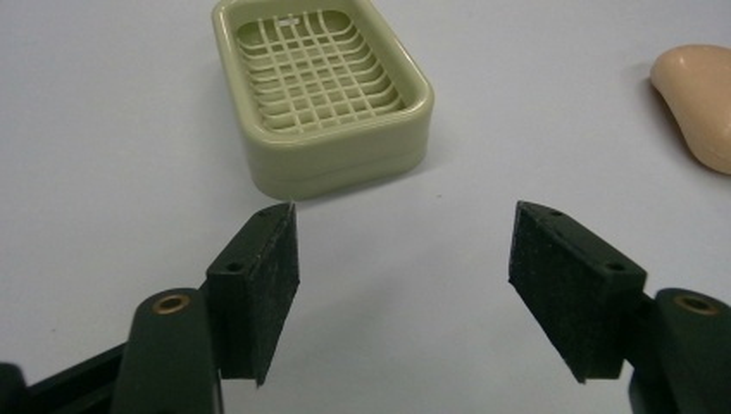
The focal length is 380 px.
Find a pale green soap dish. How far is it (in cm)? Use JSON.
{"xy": [333, 94], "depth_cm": 18.4}
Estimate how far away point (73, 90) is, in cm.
20.1
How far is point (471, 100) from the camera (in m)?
0.210
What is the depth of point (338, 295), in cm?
14.2
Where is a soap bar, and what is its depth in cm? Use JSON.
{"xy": [692, 69], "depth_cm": 19.9}
